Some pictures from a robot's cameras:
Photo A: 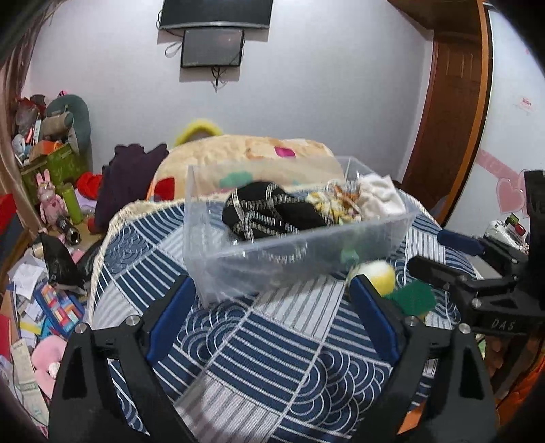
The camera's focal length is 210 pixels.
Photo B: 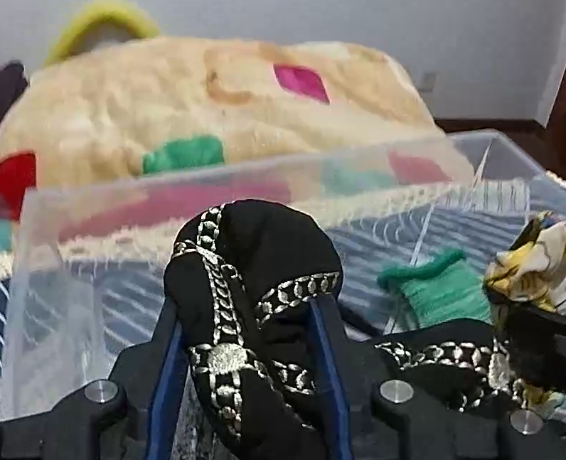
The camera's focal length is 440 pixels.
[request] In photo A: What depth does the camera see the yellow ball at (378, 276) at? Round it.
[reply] 17cm.
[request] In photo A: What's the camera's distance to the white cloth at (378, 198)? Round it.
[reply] 22cm.
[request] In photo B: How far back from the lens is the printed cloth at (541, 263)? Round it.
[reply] 12cm.
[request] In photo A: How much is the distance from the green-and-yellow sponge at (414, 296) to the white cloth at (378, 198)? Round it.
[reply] 12cm.
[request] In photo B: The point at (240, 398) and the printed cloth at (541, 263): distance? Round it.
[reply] 10cm.
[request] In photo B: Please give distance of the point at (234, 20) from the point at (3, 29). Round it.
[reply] 79cm.
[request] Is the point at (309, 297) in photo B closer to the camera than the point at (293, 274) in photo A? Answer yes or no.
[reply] Yes.
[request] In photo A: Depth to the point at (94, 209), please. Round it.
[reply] 65cm.
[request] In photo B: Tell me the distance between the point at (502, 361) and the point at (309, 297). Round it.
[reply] 6cm.
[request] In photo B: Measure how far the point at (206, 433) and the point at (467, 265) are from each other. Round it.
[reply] 16cm.
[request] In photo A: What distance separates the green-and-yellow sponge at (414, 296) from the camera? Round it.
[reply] 15cm.
